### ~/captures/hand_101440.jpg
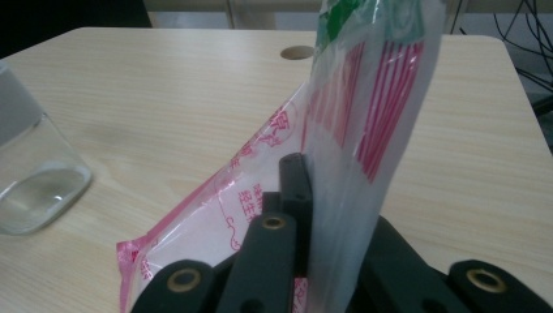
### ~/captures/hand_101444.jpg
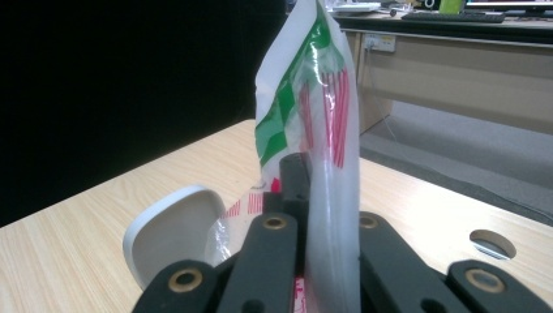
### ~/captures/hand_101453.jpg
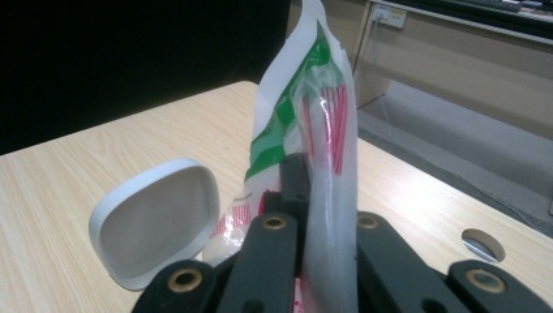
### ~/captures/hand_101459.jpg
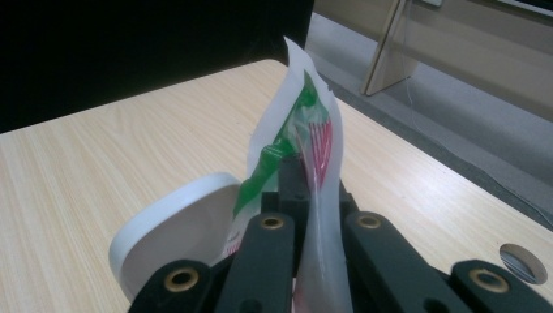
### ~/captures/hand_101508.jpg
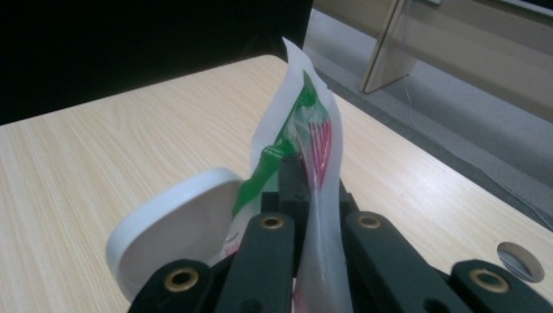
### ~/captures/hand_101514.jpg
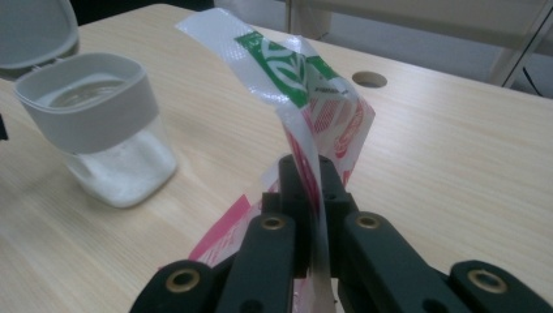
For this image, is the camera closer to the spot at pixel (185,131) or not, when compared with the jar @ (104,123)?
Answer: no
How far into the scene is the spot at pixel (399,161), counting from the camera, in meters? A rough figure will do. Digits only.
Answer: 0.29
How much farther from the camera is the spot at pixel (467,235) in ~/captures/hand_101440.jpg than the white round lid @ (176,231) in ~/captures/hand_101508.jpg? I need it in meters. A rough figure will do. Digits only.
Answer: 0.04
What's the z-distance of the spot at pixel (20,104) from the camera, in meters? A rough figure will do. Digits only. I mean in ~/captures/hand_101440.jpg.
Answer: 0.18
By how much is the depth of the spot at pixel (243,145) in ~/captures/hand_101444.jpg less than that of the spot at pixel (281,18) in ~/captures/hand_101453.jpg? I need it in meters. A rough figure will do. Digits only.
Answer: 0.60
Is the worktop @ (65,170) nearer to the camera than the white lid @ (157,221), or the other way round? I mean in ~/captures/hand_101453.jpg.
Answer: white lid
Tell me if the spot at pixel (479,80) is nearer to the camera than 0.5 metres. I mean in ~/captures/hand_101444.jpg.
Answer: no
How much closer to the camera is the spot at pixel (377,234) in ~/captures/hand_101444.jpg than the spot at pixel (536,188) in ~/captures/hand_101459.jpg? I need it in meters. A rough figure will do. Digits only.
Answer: 1.32
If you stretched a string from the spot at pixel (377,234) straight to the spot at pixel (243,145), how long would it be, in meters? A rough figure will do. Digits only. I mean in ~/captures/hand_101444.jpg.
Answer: 0.55
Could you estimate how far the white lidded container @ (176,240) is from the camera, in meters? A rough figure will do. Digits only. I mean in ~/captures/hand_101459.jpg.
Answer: 0.13
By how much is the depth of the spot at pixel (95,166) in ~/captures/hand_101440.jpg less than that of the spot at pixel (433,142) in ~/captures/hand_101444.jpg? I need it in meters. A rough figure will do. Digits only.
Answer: 1.58
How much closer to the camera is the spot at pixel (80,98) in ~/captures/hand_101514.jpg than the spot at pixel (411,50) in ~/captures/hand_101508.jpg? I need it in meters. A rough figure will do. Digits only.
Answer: 1.27
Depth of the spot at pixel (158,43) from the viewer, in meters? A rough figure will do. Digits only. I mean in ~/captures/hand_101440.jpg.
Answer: 0.50
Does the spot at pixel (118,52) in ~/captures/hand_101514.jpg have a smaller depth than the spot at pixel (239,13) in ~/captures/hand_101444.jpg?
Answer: yes
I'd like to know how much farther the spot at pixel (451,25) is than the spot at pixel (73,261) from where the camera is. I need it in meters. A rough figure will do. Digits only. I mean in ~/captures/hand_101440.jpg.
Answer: 1.13
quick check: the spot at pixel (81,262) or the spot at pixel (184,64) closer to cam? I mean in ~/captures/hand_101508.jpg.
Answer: spot at pixel (81,262)
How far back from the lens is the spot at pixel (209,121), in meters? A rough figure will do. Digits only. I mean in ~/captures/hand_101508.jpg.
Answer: 0.43
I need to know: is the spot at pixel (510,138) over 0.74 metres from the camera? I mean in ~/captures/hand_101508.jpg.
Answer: yes
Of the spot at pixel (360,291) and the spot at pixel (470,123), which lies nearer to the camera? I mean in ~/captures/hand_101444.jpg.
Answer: spot at pixel (360,291)
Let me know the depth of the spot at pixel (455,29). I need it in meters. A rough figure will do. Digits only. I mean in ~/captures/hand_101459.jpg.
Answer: 1.31
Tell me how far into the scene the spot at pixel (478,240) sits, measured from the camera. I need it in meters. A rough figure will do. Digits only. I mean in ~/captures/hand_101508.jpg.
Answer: 0.34
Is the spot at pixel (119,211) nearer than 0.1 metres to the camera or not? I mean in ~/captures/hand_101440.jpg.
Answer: no
